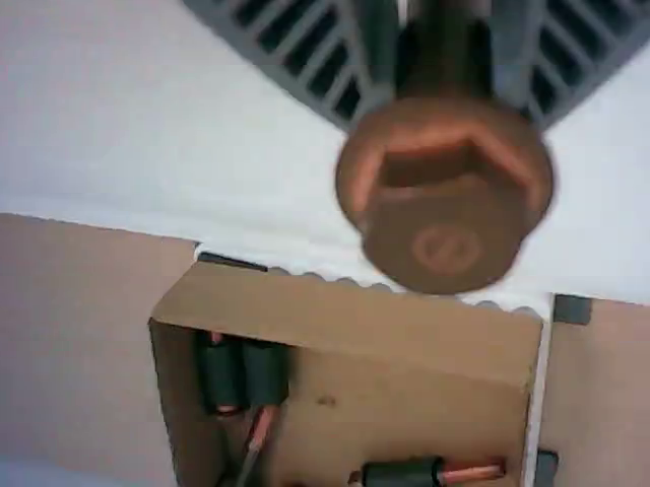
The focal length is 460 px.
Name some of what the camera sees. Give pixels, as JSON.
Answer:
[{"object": "bolt", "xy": [447, 198]}]

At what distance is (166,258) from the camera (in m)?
0.353

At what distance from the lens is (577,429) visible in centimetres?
37.7

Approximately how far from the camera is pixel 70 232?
36.0 centimetres

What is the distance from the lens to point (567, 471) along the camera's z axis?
0.383 metres

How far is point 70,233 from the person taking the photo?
360 millimetres
